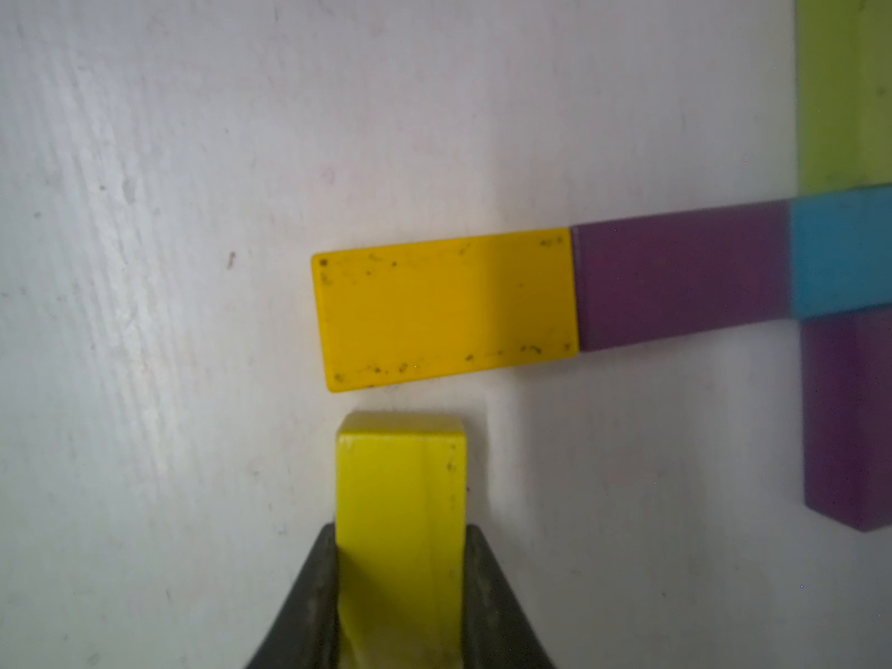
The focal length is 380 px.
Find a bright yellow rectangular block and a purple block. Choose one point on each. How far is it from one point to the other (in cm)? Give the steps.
Bright yellow rectangular block: pixel (428, 310), depth: about 8.5 cm
Purple block: pixel (685, 272), depth: about 9.3 cm
Gap in the image plane: about 6.5 cm
Depth gap = 9.3 - 8.5 = 0.8 cm
Distance = sqrt(gap in the image plane^2 + depth gap^2) = sqrt(6.5^2 + 0.8^2) = 6.5 cm
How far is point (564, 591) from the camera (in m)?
0.110
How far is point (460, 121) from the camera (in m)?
0.095
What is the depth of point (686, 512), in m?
0.114
